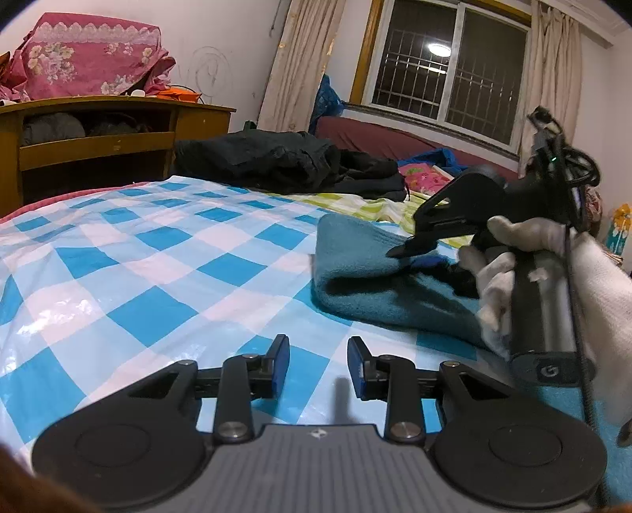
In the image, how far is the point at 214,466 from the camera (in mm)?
47

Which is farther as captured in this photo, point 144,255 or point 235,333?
point 144,255

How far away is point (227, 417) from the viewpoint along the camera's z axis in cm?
6.5

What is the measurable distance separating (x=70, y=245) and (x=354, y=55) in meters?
2.411

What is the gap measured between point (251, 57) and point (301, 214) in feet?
6.472

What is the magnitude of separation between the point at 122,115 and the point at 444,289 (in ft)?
3.487

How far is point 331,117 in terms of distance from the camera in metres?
2.009

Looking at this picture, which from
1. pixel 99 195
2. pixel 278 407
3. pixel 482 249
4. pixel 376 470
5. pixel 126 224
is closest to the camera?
pixel 376 470

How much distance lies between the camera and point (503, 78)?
64.46 inches

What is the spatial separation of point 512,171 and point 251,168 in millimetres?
1957

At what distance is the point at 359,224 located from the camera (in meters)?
0.328

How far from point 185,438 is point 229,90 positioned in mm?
2192

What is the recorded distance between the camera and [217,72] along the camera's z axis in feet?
4.984

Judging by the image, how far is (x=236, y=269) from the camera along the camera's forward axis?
0.283 meters

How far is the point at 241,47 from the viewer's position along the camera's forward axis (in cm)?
156.9

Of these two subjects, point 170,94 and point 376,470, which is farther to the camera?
point 170,94

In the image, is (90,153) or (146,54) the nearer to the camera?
(90,153)

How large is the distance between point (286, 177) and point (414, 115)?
184.5cm

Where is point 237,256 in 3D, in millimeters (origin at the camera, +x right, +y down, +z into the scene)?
(-87, -20, 309)

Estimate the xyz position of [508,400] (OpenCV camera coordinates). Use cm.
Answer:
(5.2, 3.4, 6.3)

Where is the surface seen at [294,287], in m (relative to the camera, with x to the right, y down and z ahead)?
(-0.022, 0.012, 0.268)

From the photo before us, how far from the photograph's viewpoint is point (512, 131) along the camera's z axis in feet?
5.852

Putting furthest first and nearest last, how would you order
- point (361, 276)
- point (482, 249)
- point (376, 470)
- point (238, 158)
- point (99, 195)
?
point (238, 158) → point (99, 195) → point (361, 276) → point (482, 249) → point (376, 470)
